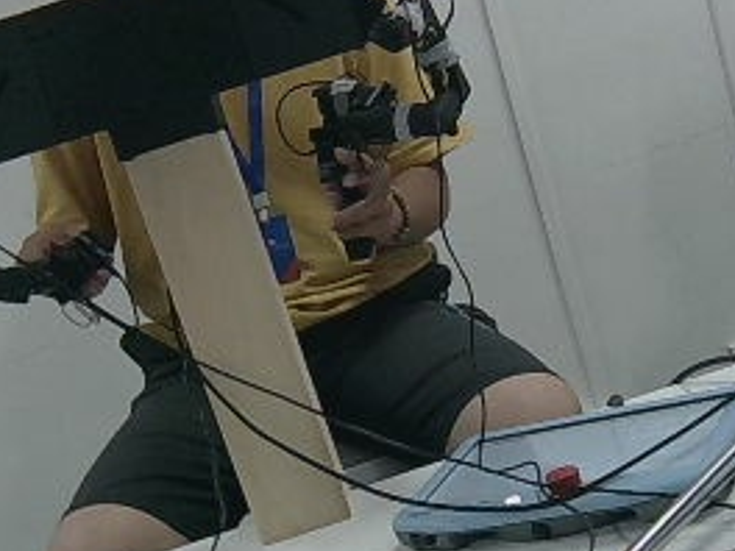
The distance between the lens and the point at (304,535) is 125 centimetres.
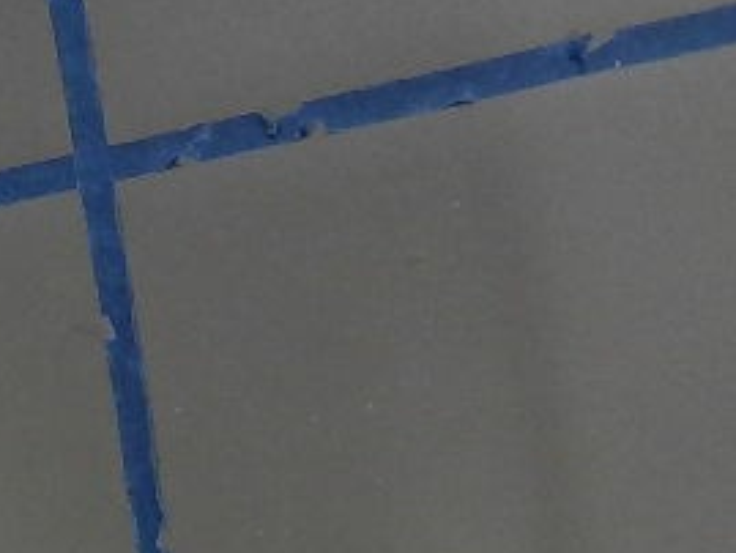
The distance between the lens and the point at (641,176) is 34 centimetres.
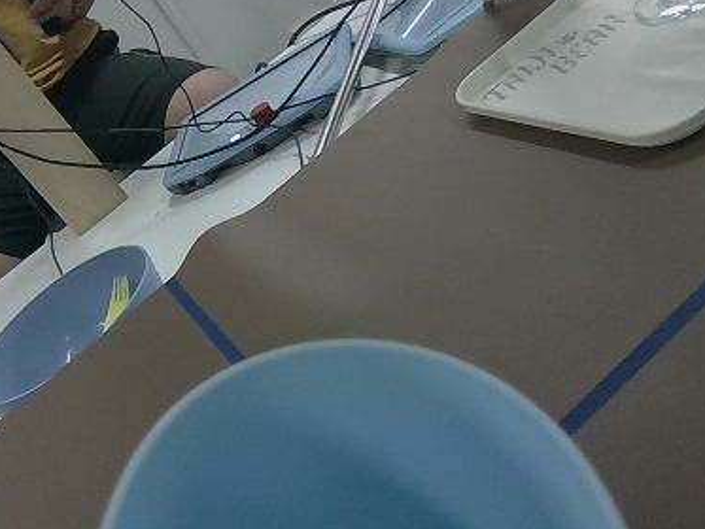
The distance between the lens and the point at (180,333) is 62 centimetres.
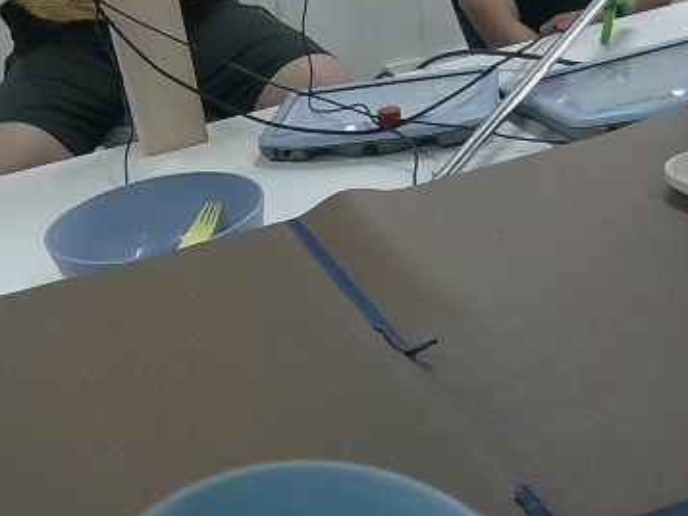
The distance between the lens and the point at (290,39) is 149 centimetres.
